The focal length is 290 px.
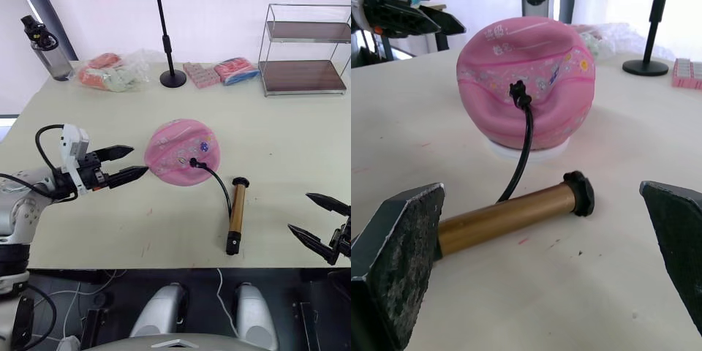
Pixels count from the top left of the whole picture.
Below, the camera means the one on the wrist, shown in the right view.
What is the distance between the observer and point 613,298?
0.705 ft

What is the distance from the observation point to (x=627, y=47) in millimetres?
716

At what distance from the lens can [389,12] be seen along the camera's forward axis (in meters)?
0.32

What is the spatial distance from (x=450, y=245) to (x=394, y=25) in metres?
0.27

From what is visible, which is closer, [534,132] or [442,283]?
[442,283]

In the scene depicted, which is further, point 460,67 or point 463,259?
point 460,67

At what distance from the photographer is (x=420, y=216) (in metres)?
0.08

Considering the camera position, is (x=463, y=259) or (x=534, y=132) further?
(x=534, y=132)

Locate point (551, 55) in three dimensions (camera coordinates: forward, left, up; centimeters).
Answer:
(34.1, -3.0, 14.3)

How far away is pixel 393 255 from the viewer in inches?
2.49

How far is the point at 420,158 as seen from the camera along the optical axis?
37.0cm

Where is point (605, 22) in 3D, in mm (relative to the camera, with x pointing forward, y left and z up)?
(908, -252, 487)

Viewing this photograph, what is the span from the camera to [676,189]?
8.9 centimetres

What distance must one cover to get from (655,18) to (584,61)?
1.293ft

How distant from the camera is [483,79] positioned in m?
0.36

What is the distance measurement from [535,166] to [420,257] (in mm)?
279

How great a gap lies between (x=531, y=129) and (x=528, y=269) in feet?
0.45
